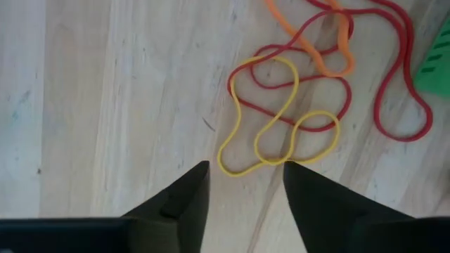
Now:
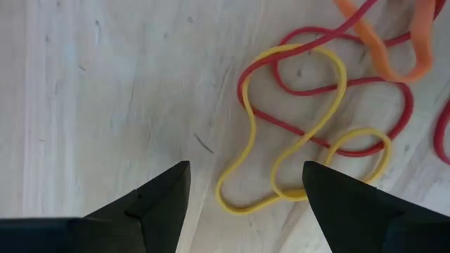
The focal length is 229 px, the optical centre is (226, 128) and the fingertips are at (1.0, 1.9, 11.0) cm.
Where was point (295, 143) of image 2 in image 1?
[269, 122]
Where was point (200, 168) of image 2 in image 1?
[206, 142]
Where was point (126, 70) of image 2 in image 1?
[159, 78]
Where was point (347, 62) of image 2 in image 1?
[299, 65]
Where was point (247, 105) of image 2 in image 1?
[234, 96]
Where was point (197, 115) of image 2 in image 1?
[203, 105]
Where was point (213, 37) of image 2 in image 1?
[212, 54]
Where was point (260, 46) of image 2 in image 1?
[241, 58]
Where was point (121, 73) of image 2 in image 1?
[156, 80]
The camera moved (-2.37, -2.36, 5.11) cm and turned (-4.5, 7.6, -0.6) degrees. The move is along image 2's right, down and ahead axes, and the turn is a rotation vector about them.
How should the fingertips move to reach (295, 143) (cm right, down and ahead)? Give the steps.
Same point in image 1: (269, 122)
Lens distortion: small
Corrected for the turn = (269, 122) rotated by (4.5, -7.6, 0.6) degrees = (238, 104)
Disparity in x = 238 - 295 = -57 px
Pixels from centre = 238 - 226 = 12 px
Depth = (focal length * move right - pixels from centre * move ahead) / disparity = (229 * (-2.37) - 12 * 5.11) / (-57) = (-542.73 - 61.32) / (-57) = -604.05 / (-57) = 10.6 cm
Right of the camera = (x - centre x) * depth / focal length = (295 - 226) * 10.6 / 229 = 3.2 cm
Down from the camera = (y - centre y) * depth / focal length = (143 - 128) * 10.6 / 229 = 0.7 cm
From the fingertips = (right, down, depth) - fingertips = (3.2, 0.7, 10.6) - (1.0, 1.9, 11.0) = (2.2, -1.2, -0.4) cm
Would closing now pinch that exact spot? maybe
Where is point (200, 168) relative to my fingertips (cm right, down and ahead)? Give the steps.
Same point in image 1: (206, 142)
Lens distortion: small
Corrected for the turn = (206, 142) rotated by (4.5, -7.6, 0.6) degrees = (175, 124)
Disparity in y = 124 - 168 = -44 px
Pixels from centre = 124 - 128 = -4 px
Depth = (focal length * move down - pixels from centre * move ahead) / disparity = (229 * (-2.36) - (-4) * 5.11) / (-44) = (-540.44 - (-20.44)) / (-44) = -520 / (-44) = 11.8 cm
Right of the camera = (x - centre x) * depth / focal length = (200 - 226) * 11.8 / 229 = -1.3 cm
Down from the camera = (y - centre y) * depth / focal length = (168 - 128) * 11.8 / 229 = 2.1 cm
From the fingertips = (right, down, depth) - fingertips = (-1.3, 2.1, 11.8) - (1.0, 1.9, 11.0) = (-2.3, 0.2, 0.8) cm
Would closing now pinch that exact spot? maybe
